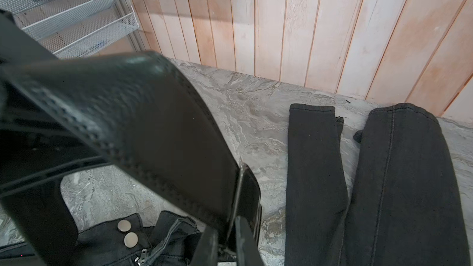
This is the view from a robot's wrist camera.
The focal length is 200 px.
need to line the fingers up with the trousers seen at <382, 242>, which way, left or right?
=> right
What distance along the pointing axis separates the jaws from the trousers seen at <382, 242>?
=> 4.4 inches
